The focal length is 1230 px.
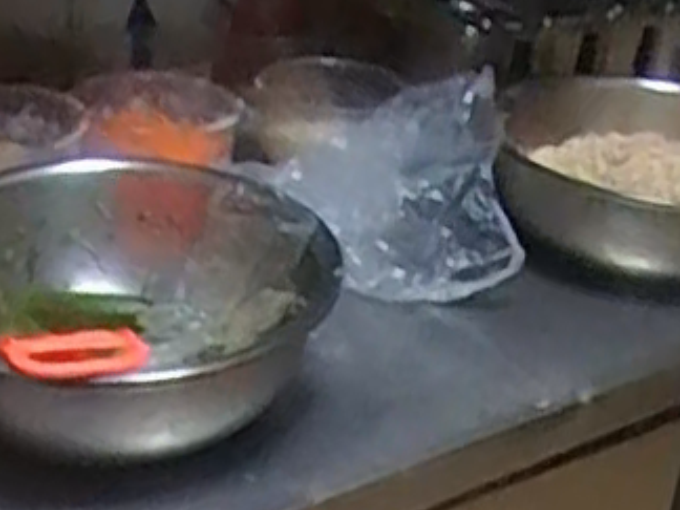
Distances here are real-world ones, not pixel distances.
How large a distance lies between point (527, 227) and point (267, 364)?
398 millimetres

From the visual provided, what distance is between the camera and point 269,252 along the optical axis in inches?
40.89

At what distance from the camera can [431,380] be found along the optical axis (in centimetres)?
118.4

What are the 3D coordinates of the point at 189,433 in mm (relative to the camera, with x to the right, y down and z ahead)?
(-110, 131, 908)

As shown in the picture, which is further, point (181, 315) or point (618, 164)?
point (618, 164)

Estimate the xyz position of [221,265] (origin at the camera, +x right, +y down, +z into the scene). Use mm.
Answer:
(-101, 9, 1054)

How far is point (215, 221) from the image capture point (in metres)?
1.064

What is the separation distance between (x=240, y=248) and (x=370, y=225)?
0.180 metres

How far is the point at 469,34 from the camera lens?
1543 millimetres

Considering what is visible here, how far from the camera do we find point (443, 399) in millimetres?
1185

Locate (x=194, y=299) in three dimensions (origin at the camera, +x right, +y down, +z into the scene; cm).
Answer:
(-12.3, 3.7, 104.9)

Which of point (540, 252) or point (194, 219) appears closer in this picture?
point (194, 219)

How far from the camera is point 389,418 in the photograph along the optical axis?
1231 millimetres

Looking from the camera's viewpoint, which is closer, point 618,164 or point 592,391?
point 592,391

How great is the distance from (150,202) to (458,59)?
0.625 metres

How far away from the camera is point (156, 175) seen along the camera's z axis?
1.079 metres

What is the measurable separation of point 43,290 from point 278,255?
0.702 ft

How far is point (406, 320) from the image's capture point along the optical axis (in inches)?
46.67

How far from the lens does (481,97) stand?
1344 millimetres

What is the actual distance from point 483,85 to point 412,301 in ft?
0.966

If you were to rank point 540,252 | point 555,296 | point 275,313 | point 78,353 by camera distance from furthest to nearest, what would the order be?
point 540,252
point 555,296
point 275,313
point 78,353

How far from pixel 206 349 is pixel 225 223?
108 millimetres

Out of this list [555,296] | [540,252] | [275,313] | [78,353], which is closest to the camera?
[78,353]
